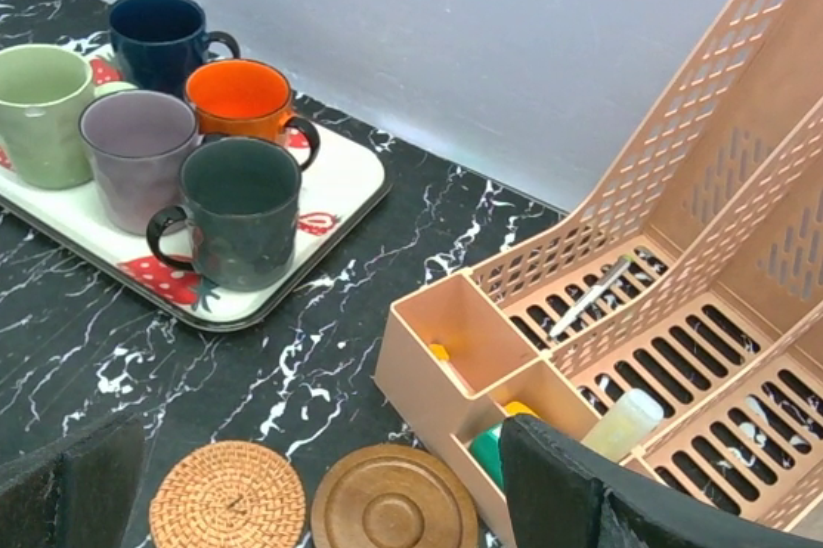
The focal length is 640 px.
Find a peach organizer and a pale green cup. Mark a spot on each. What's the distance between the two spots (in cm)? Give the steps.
Peach organizer: at (791, 225), depth ~ 49.0 cm
Pale green cup: at (34, 79), depth ~ 54.0 cm
Offset in the image plane ~ 62.4 cm
Depth offset = 54.0 - 49.0 = 5.0 cm
Distance = sqrt(offset in the image plane**2 + depth offset**2) = sqrt(62.4**2 + 5.0**2) = 62.6 cm
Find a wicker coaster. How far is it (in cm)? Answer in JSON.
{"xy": [231, 499], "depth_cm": 41.8}
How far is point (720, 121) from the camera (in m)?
0.499
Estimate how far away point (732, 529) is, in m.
0.079
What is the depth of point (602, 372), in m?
0.509
